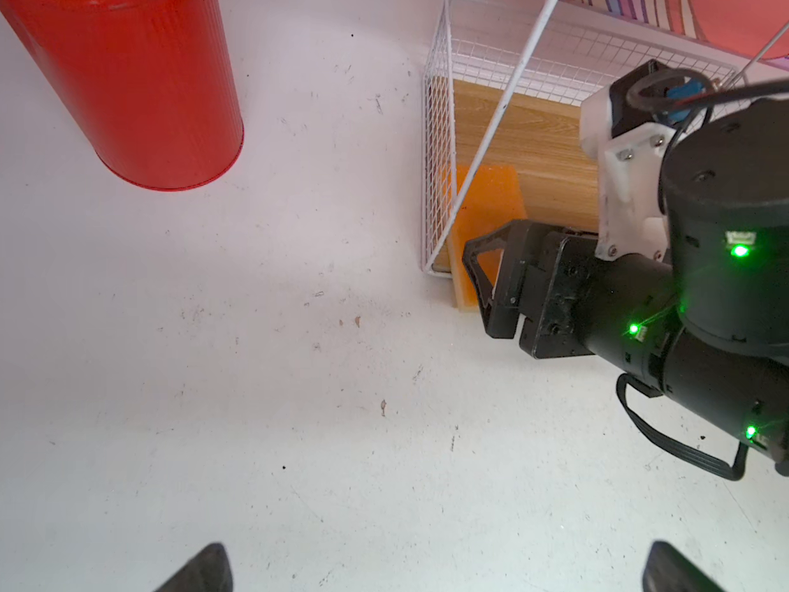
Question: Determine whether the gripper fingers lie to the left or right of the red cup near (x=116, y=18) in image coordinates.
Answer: Right

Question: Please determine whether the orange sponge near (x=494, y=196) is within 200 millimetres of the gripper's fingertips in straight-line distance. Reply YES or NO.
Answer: NO

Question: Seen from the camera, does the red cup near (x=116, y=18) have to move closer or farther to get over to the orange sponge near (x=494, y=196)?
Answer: Farther

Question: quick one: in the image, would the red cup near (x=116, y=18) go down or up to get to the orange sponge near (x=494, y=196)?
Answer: Down

